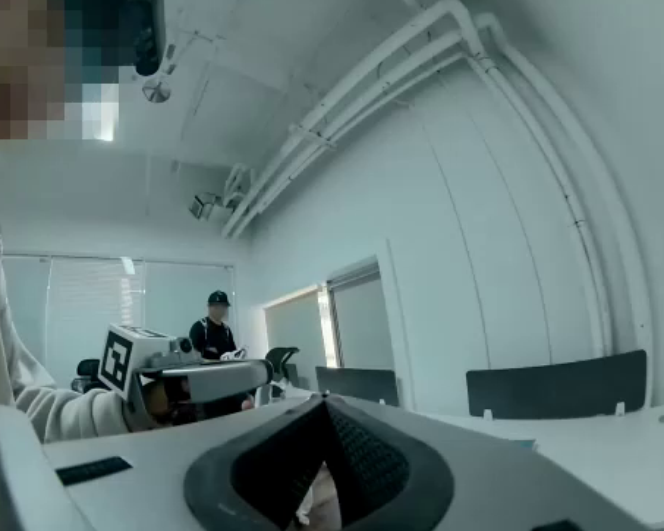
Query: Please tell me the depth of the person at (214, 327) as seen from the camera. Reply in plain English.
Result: 5.4 feet or so.
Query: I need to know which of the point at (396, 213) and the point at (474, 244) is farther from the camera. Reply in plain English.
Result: The point at (396, 213).
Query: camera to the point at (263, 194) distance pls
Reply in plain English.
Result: Around 7.8 feet.
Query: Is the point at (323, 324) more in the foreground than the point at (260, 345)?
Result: yes
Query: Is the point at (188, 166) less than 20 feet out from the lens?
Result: yes
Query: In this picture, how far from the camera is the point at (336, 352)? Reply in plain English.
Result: 6.4 feet.
